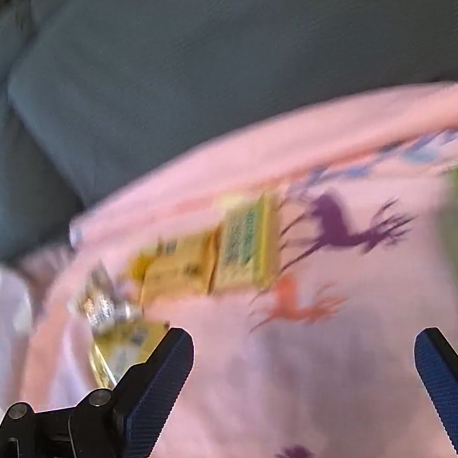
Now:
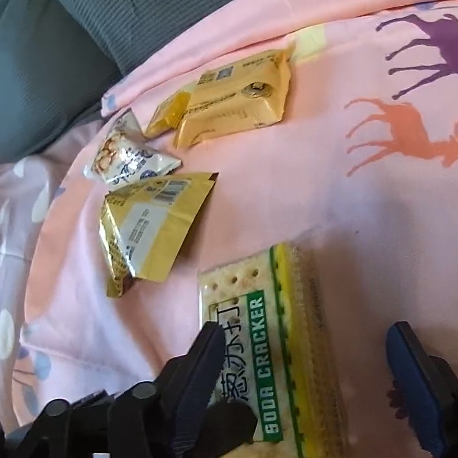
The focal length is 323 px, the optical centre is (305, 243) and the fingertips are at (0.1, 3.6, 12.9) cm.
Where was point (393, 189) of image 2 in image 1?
[275, 342]
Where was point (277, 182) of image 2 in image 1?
[207, 337]
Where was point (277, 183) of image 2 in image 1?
[208, 337]
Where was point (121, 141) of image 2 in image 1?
[98, 290]
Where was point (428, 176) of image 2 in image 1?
[298, 331]
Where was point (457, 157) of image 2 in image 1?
[317, 317]
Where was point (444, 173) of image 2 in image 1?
[307, 328]
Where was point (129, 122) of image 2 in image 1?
[102, 274]
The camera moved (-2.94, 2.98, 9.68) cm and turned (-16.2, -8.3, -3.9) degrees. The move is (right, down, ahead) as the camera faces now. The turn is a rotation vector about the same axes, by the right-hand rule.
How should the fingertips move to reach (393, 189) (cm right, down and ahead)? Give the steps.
In image 1: (275, 342)
Lens distortion: too large to triangulate
Depth ~ 13.9 cm
Right of the camera = (x - centre x) * depth / focal length = (393 - 305) * 13.9 / 323 = 3.8 cm
Down from the camera = (y - centre y) * depth / focal length = (189 - 243) * 13.9 / 323 = -2.3 cm
Offset = (right, down, depth) - fingertips = (3.8, -2.3, 13.9) - (0.1, 3.6, 12.9) = (3.7, -5.9, 1.0) cm
If I closed now, would that point be between the fingertips? no
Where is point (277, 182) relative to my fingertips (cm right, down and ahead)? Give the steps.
In image 1: (207, 337)
Lens distortion: too large to triangulate
Depth ~ 16.9 cm
Right of the camera = (x - centre x) * depth / focal length = (277 - 305) * 16.9 / 323 = -1.5 cm
Down from the camera = (y - centre y) * depth / focal length = (182 - 243) * 16.9 / 323 = -3.2 cm
Offset = (right, down, depth) - fingertips = (-1.5, -3.2, 16.9) - (0.1, 3.6, 12.9) = (-1.6, -6.8, 4.0) cm
If I closed now, would that point be between the fingertips? no
